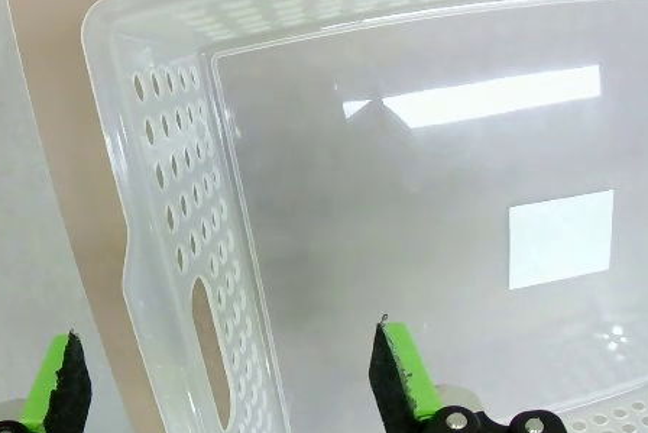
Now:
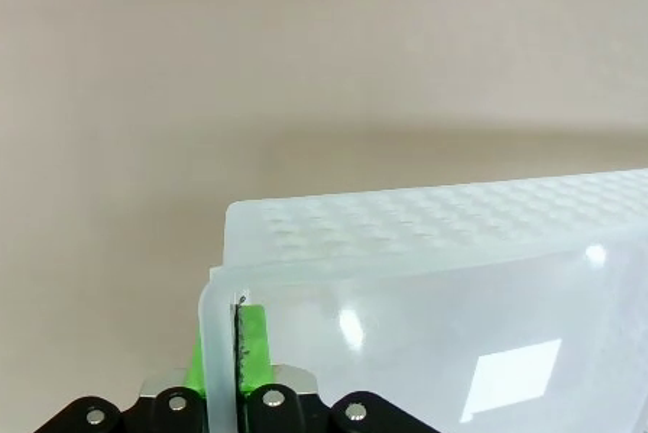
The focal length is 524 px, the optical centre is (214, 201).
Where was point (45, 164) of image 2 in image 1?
[573, 135]
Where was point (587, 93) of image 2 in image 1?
out of view
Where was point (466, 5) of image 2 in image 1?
out of view
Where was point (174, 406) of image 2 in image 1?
on the gripper
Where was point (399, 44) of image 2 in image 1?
out of view
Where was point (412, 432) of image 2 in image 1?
on the gripper
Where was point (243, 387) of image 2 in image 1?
on the gripper
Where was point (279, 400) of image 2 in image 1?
on the gripper
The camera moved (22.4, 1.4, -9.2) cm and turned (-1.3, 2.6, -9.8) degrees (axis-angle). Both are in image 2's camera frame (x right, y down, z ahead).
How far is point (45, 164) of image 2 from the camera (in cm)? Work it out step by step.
Match in image 1: (573, 135)
Lens distortion: too large to triangulate
Estimated depth ~ 26.8 cm
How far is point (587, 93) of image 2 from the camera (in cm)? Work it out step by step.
Match in image 1: out of view, so can't triangulate
Estimated depth ~ 20.5 cm
